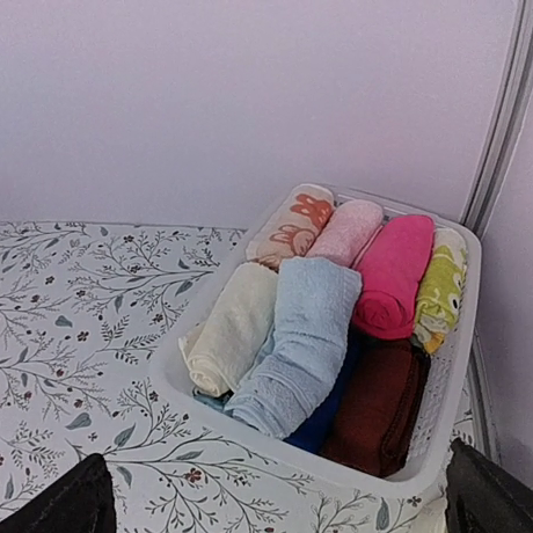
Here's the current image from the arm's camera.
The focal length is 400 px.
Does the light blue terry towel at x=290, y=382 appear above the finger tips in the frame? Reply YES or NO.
YES
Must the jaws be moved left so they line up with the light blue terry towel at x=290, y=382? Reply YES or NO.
NO
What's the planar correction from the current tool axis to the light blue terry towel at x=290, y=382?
right 1.1 cm; down 12.0 cm
